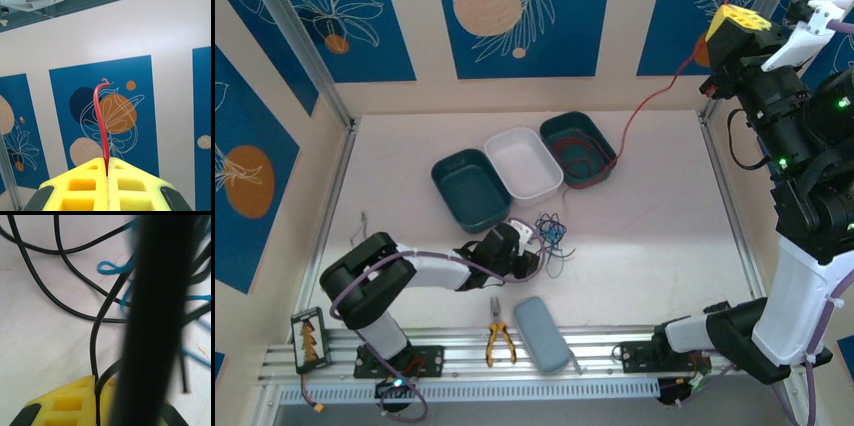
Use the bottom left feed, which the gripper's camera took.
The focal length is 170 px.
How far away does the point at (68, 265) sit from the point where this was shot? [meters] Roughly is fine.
0.12 m.
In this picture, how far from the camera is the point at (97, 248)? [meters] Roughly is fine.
0.14 m.
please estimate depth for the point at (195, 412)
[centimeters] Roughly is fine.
14 cm.
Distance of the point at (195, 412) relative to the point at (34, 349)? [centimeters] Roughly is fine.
13 cm.
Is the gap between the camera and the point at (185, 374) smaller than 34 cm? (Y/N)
Y.
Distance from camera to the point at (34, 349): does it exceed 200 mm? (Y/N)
N.
